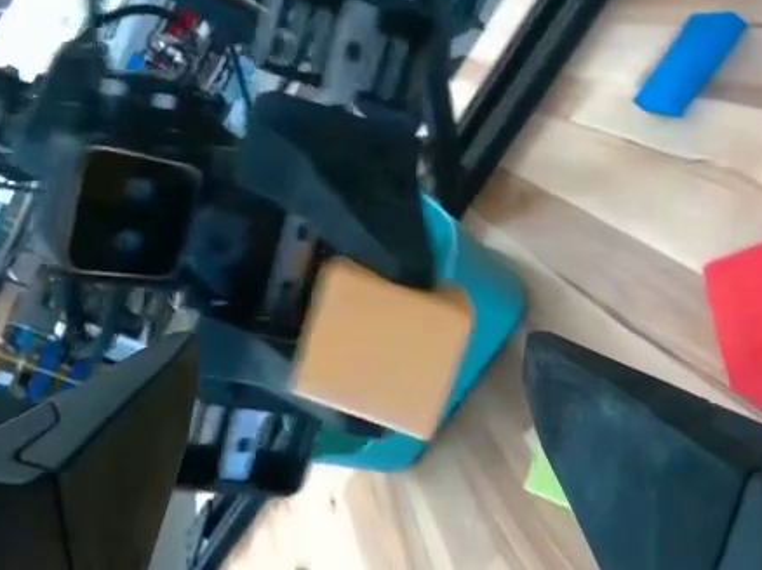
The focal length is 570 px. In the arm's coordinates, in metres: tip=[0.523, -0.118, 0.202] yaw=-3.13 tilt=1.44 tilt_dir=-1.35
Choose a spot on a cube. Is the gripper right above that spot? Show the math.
Cube: pixel (383, 353)
Spot straight below the gripper: (386, 369)
Error right in the picture ≈ 0.001 m
Error up in the picture ≈ 0.003 m
Picture right, in the arm's axes = (cos(yaw), sin(yaw)) = (cos(-3.13), sin(-3.13)) = (-1.000, -0.012)
Picture up, in the arm's axes = (-sin(yaw), cos(yaw)) = (0.012, -1.000)
Move = error right · picture right + error up · picture up = 0.001 · (-1.000, -0.012) + 0.003 · (0.012, -1.000) = (-0.001, -0.003) m
New position = tip + move = (0.523, -0.118) + (-0.001, -0.003) = (0.522, -0.121) m
Distance to move = √((-0.001)² + (-0.003)²) = 0.003 m
Lined up (within 0.02 m)? 0.003 < 0.02, so yes
